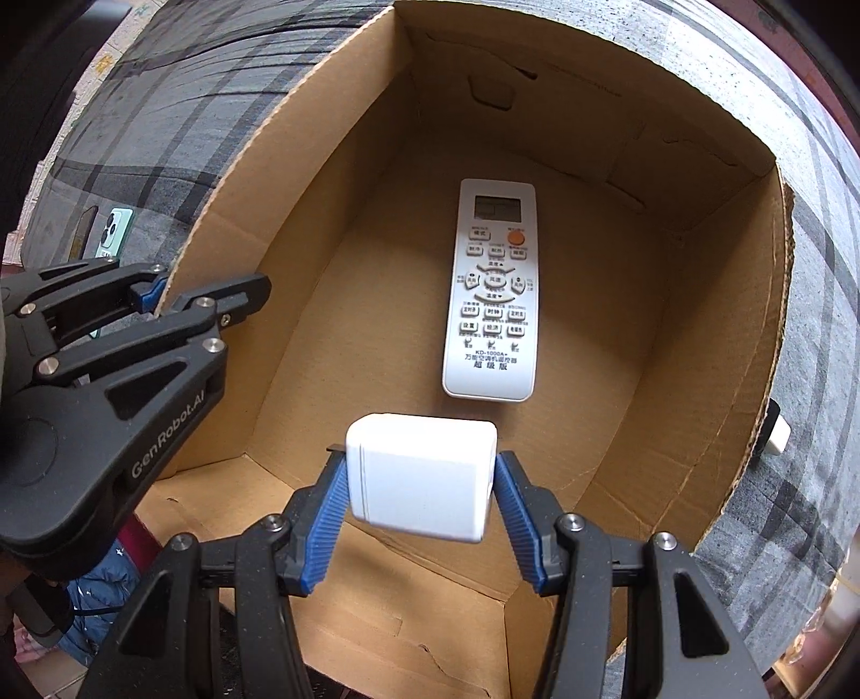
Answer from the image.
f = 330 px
Check this for me: is the white remote control narrower than 0.07 m?
=> Yep.
Would moving the cardboard box near 664,205 left or right bring it to the horizontal centre of the image?
=> left
hey, quick one: if someone slid the white charger block near 416,474 over to the cardboard box near 664,205, would it be getting closer to the camera or farther from it?
=> farther
In terms of the image's left and right, which way does the cardboard box near 664,205 go to reach the white charger block near 416,474?
=> left
In the image, does the white charger block near 416,474 appear up or down from the cardboard box near 664,205?
=> down
In this photo, with respect to the cardboard box near 664,205, does the white remote control appear left or right?
=> left
Is the white remote control down or up from the cardboard box near 664,205, going by the image?
=> down
